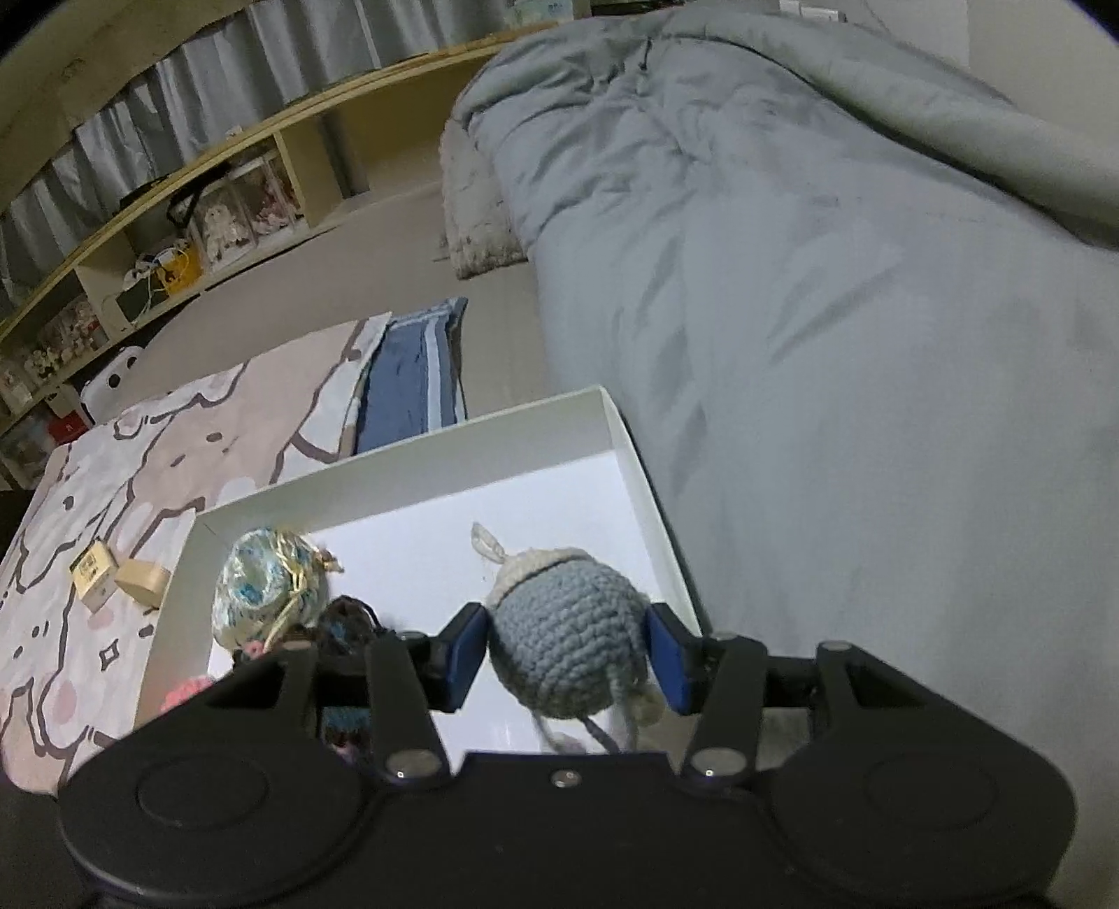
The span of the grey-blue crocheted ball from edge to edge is 4.1 cm.
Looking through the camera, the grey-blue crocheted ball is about 11.8 cm away.
